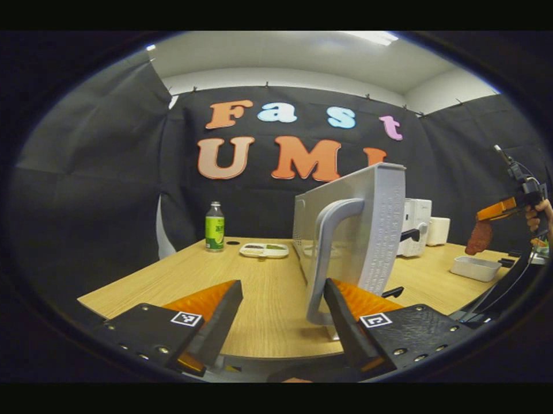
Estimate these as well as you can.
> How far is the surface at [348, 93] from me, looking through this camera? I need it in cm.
96.4 centimetres
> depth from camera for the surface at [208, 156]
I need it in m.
0.915 metres
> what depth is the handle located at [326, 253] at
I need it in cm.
13.3 centimetres
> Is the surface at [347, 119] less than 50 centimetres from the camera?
No
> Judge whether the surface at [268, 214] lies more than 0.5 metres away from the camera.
Yes
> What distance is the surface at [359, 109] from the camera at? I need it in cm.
93.9 centimetres
